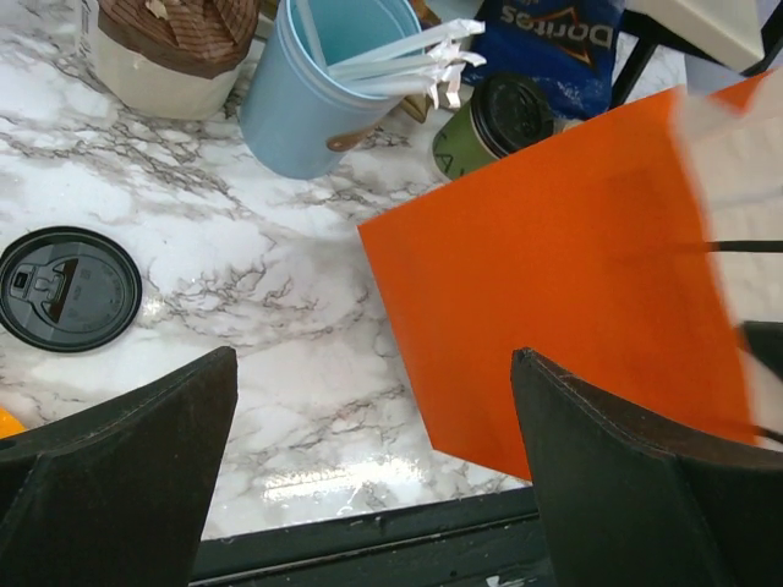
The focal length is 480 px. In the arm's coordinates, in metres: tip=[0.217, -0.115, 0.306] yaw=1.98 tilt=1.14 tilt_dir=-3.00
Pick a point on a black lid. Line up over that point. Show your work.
Black lid: at (69, 281)
Spot straight below the gripper: (218, 380)
Gap right in the picture ~ -0.113 m
Gap up in the picture ~ 0.072 m
Picture right, in the arm's axes = (cos(yaw), sin(yaw)) = (cos(1.98), sin(1.98)) = (-0.398, 0.917)
Picture up, in the arm's axes = (-sin(yaw), cos(yaw)) = (-0.917, -0.398)
Move = gap right * picture right + gap up * picture up = -0.113 * (-0.398, 0.917) + 0.072 * (-0.917, -0.398) = (-0.021, -0.132) m
Target = tip + move = (0.217, -0.115) + (-0.021, -0.132) = (0.196, -0.247) m
Length of the move = sqrt((-0.021)**2 + (-0.132)**2) = 0.134 m
Already lined up (within 0.02 m)? 0.134 >= 0.02, so no
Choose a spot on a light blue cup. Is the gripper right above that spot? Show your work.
Light blue cup: at (300, 121)
Spot straight below the gripper: (218, 380)
Gap right in the picture ~ 0.031 m
Gap up in the picture ~ 0.195 m
Picture right, in the arm's axes = (cos(yaw), sin(yaw)) = (cos(1.98), sin(1.98)) = (-0.398, 0.917)
Picture up, in the arm's axes = (-sin(yaw), cos(yaw)) = (-0.917, -0.398)
Move = gap right * picture right + gap up * picture up = 0.031 * (-0.398, 0.917) + 0.195 * (-0.917, -0.398) = (-0.191, -0.049) m
Target = tip + move = (0.217, -0.115) + (-0.191, -0.049) = (0.026, -0.164) m
Length of the move = sqrt((-0.191)**2 + (-0.049)**2) = 0.197 m
Lined up (within 0.02 m)? 0.197 >= 0.02, so no
